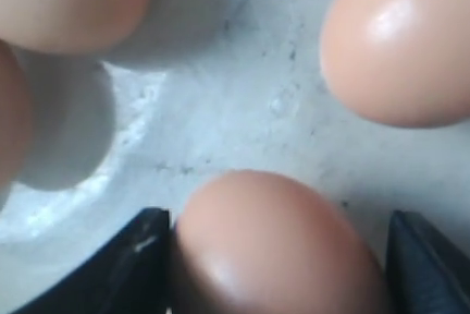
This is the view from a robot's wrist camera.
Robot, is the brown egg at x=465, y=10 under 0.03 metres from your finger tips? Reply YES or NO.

NO.

